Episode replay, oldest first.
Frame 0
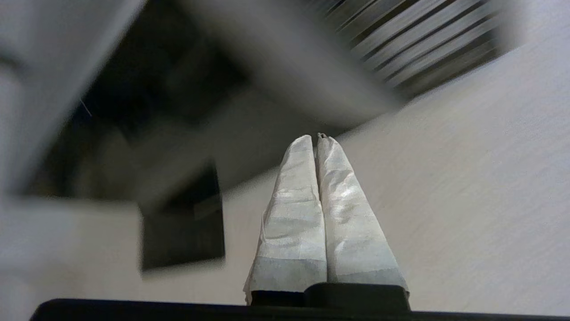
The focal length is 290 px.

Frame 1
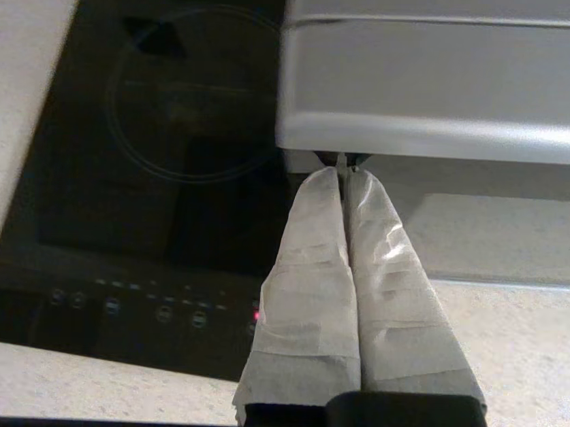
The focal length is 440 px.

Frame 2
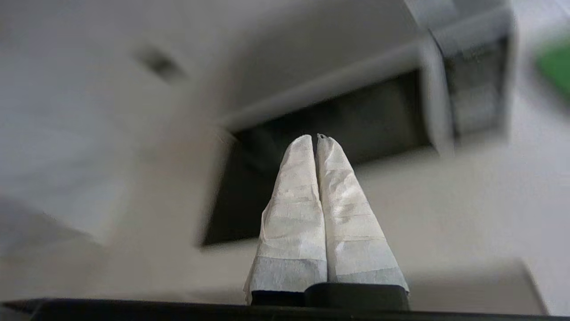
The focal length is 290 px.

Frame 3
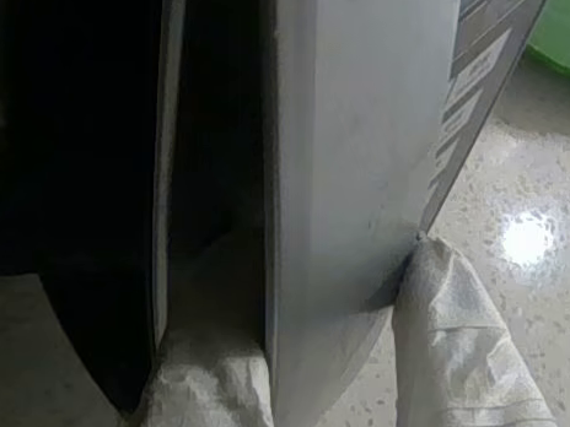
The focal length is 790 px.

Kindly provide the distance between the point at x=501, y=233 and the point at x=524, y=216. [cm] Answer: 1.2 cm
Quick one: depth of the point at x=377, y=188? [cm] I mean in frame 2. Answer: 60.9 cm
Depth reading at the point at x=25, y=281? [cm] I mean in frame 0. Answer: 87.7 cm
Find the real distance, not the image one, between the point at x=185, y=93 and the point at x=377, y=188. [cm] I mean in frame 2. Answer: 76.4 cm
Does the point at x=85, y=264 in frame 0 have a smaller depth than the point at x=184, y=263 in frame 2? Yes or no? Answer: No
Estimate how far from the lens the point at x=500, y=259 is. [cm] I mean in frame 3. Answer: 28.2 cm
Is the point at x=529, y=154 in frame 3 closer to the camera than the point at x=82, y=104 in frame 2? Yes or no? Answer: Yes
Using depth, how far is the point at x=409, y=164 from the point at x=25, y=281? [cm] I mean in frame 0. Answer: 116.0 cm
